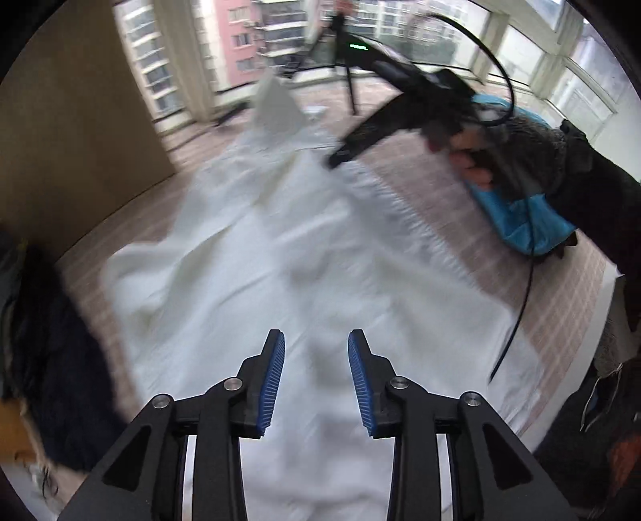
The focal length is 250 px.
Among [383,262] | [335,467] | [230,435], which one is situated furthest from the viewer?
[383,262]

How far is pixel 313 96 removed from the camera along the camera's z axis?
384mm

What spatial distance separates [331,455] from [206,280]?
20.6 centimetres

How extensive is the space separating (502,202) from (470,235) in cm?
7.0

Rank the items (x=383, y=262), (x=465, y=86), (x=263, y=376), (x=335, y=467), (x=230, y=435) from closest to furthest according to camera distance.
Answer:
(x=230, y=435)
(x=263, y=376)
(x=465, y=86)
(x=335, y=467)
(x=383, y=262)

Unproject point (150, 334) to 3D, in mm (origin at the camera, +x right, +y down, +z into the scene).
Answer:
(-165, 63, 199)

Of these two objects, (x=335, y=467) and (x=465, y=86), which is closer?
(x=465, y=86)

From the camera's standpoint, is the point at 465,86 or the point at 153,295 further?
the point at 153,295

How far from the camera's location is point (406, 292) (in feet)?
0.816

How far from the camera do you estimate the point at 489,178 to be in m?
0.150

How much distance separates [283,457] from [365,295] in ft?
0.583

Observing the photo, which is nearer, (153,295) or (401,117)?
(401,117)

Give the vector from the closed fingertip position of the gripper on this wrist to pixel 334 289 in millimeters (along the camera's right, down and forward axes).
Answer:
(17, -17, 101)

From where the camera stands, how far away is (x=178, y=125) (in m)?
0.351

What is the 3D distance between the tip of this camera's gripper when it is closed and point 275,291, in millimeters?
99

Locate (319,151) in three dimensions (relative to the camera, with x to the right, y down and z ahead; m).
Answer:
(0.003, -0.167, 0.320)

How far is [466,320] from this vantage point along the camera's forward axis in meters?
0.238

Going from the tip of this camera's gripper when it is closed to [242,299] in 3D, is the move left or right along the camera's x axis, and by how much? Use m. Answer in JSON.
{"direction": "left", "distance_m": 0.067}

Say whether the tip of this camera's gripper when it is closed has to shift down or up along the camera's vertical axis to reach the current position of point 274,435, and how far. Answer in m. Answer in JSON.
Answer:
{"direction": "down", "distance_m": 0.115}

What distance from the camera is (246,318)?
0.211 m

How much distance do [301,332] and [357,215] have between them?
15.1cm

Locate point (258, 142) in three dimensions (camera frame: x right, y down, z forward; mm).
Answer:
(-89, -194, 331)

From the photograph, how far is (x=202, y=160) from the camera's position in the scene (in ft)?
1.044

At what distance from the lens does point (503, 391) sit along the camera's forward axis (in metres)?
0.201

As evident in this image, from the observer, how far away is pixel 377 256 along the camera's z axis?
0.262m

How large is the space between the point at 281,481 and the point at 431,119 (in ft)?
1.095

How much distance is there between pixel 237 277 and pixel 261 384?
0.162 metres
